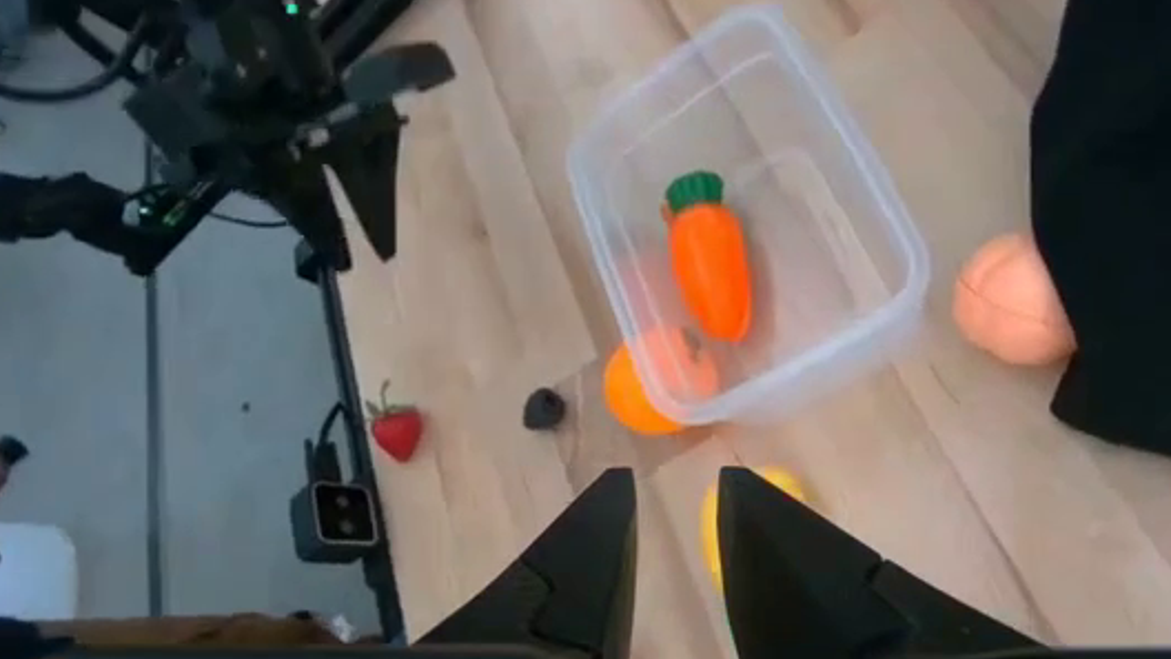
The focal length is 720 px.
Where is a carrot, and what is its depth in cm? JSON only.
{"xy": [708, 269], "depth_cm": 36.0}
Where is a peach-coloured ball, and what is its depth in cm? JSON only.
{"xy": [1010, 313], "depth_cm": 27.2}
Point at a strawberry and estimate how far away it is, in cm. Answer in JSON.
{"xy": [398, 422], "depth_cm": 47.9}
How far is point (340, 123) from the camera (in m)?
0.378
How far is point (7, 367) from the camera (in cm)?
332.1
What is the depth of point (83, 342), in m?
2.959
